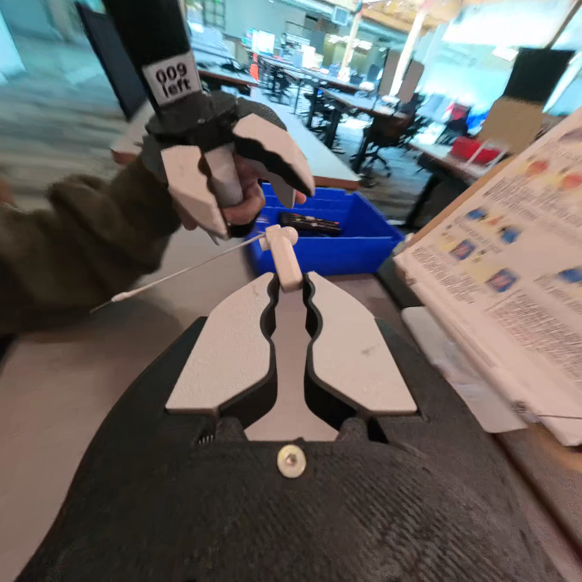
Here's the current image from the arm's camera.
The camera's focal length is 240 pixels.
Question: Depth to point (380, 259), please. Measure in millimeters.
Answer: 521 mm.

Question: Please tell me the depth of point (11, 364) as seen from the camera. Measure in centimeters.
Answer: 28.1 cm.

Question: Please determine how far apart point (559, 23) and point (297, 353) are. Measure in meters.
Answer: 7.473 m.

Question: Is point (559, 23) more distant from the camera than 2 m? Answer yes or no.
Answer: Yes.

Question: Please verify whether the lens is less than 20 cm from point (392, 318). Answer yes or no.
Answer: No.

